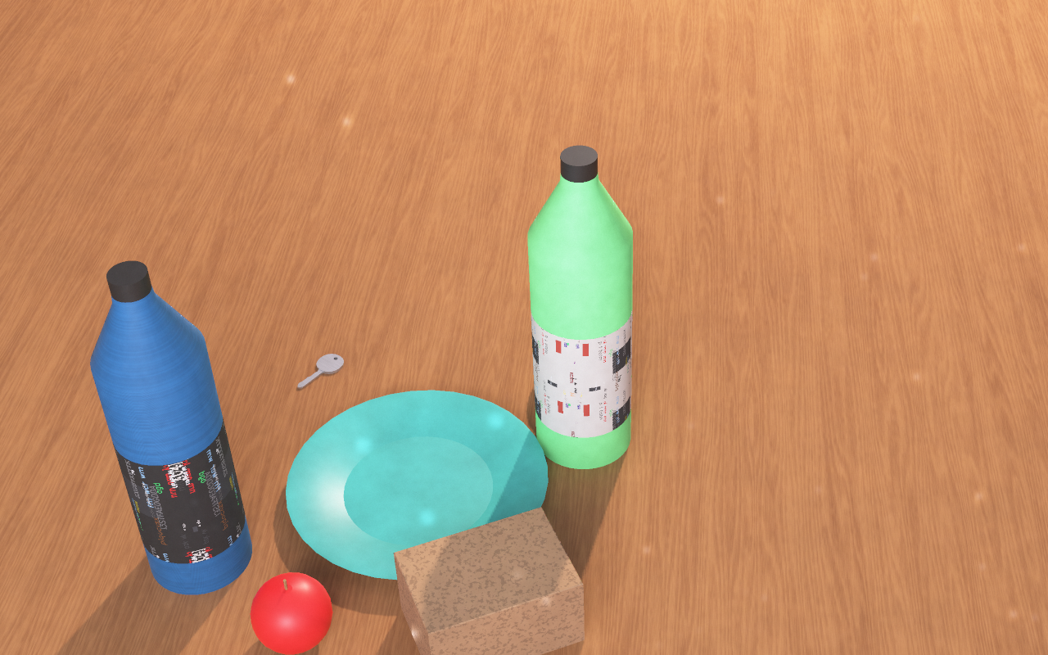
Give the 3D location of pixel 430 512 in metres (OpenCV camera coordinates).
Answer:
(-0.083, 0.164, 1.322)

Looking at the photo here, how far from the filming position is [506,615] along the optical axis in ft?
3.794

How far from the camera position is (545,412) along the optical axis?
133.8cm

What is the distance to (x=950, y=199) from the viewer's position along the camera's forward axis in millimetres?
1660

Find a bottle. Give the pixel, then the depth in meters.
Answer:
(169, 437), 1.150 meters

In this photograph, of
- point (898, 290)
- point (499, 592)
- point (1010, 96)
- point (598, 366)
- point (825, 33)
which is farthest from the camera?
point (825, 33)

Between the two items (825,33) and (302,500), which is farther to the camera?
(825,33)

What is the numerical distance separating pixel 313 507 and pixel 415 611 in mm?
194

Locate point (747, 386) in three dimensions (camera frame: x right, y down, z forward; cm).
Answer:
(21.5, 5.7, 143.8)

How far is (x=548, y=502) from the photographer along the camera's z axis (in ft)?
4.370

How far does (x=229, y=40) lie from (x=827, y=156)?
31.94 inches

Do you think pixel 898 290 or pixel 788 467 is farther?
pixel 898 290

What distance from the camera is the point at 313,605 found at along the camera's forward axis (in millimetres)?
1186

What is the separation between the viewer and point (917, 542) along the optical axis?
1280 millimetres

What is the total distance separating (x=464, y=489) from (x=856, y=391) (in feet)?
1.277

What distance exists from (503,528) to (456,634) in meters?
0.105

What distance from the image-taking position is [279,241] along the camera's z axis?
64.82 inches

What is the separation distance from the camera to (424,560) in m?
1.192
